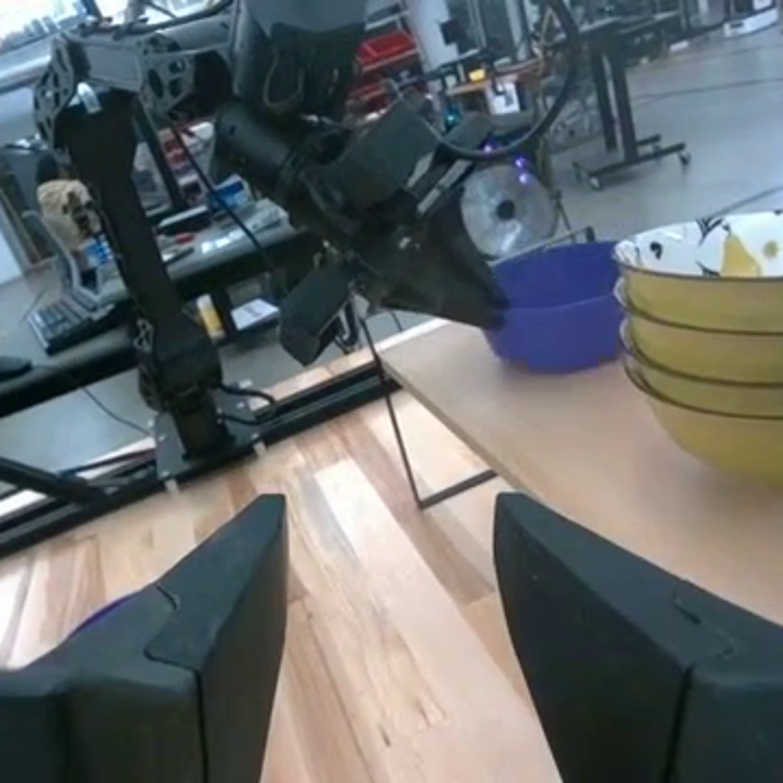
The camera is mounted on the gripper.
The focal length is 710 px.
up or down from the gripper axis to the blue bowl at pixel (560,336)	down
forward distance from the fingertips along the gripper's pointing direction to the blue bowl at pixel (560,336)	0.29 m
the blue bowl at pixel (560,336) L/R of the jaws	right
